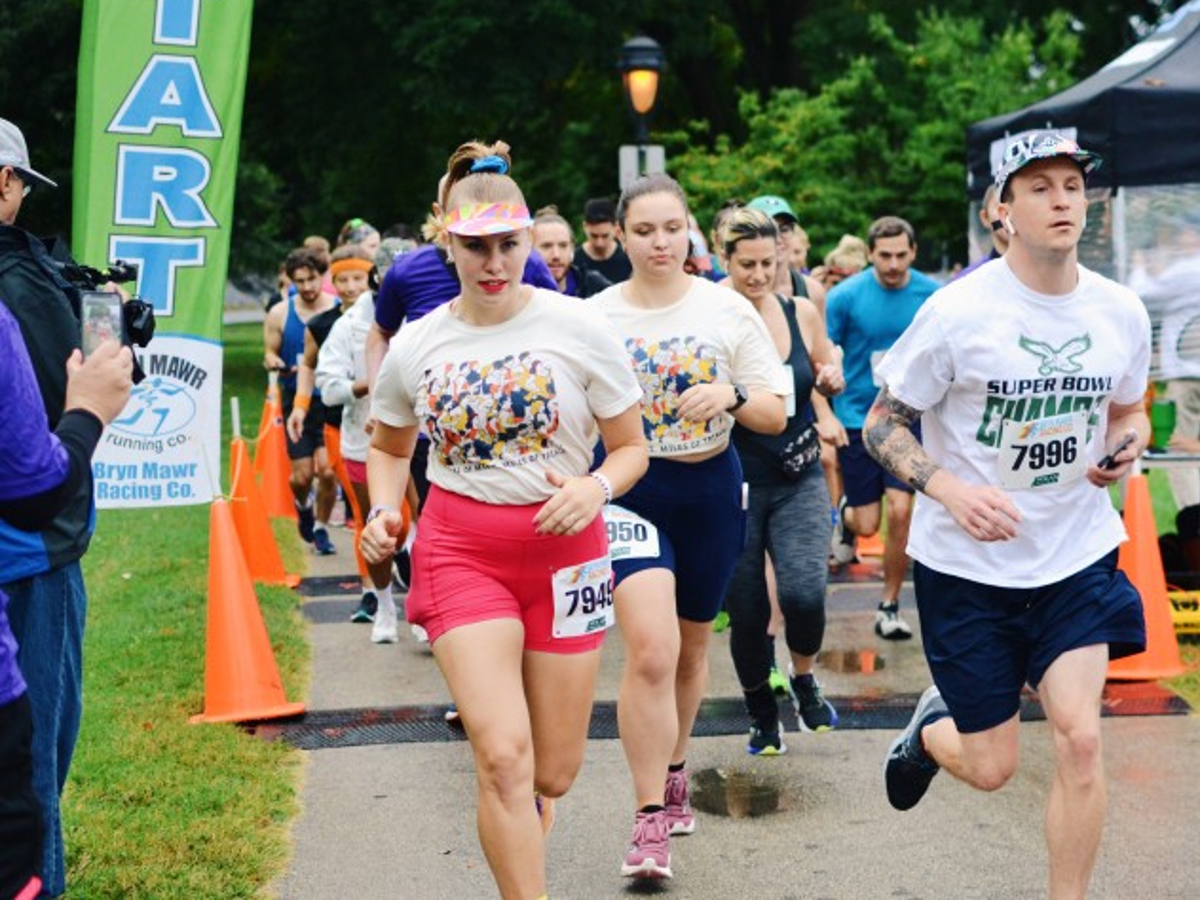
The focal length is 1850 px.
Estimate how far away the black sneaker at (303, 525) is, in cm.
1422.7
